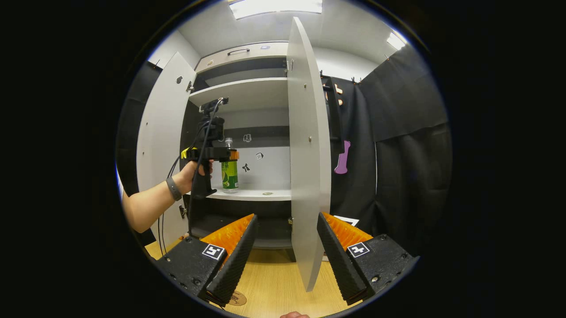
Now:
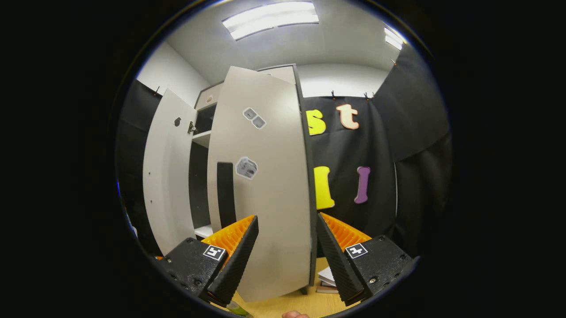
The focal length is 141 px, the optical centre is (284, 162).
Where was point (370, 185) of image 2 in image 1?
[350, 159]
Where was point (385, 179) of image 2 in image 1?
[366, 155]
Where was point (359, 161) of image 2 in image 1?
[342, 136]
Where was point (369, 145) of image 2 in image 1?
[351, 123]
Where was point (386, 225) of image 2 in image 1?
[366, 200]
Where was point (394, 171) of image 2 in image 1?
[374, 148]
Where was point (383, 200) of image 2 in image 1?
[363, 174]
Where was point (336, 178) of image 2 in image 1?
hidden
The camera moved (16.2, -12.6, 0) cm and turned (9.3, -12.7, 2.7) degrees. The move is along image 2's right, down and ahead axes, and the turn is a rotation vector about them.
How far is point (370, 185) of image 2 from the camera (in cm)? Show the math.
Match in image 1: (350, 159)
Lens distortion: too large to triangulate
Depth by eye ≈ 117.1 cm
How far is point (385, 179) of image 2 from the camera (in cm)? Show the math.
Match in image 1: (366, 155)
Lens distortion: too large to triangulate
Depth by eye ≈ 112.7 cm
